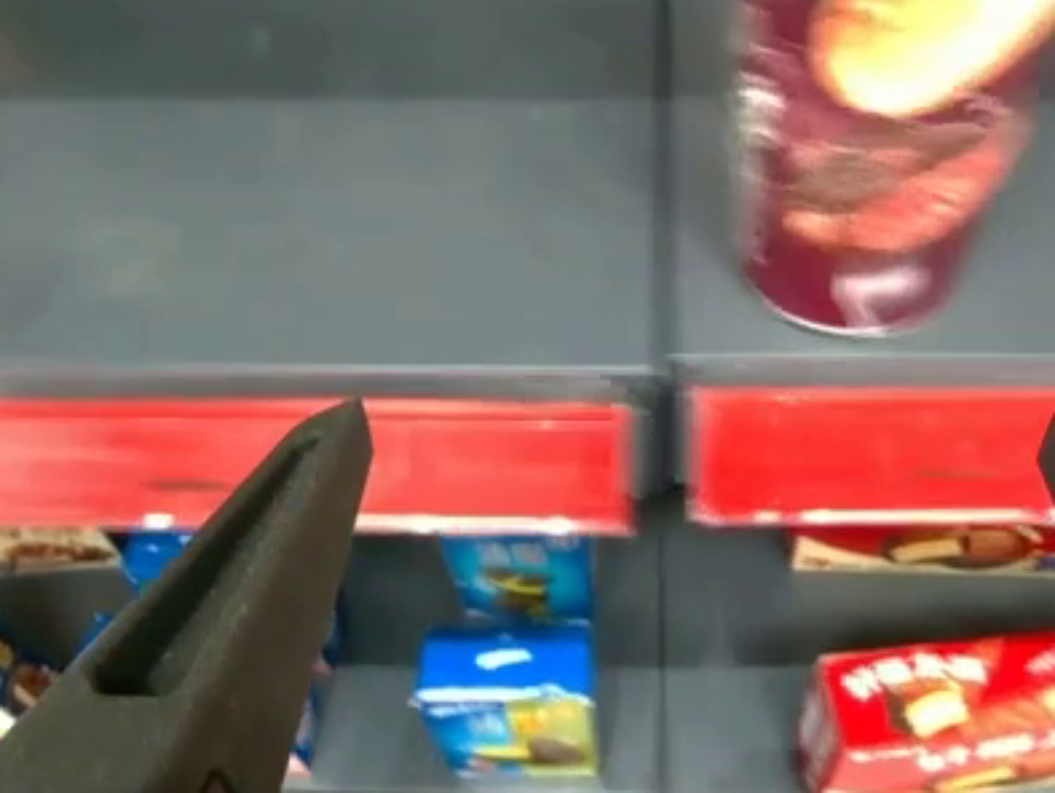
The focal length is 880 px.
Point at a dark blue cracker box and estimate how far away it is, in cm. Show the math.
Position in the image: (520, 571)
Edge pixels: (453, 578), (593, 578)
Size in pixels = 593 − 453 = 140 px
True size ≈ 9.6 cm
Distance from the camera = focal length × true size / size in pixels = 880 × 9.6 / 140 = 60.3 cm
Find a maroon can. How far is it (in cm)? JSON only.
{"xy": [882, 60], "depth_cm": 18.9}
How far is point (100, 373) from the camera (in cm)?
25.3
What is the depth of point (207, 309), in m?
0.268
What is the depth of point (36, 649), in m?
0.573
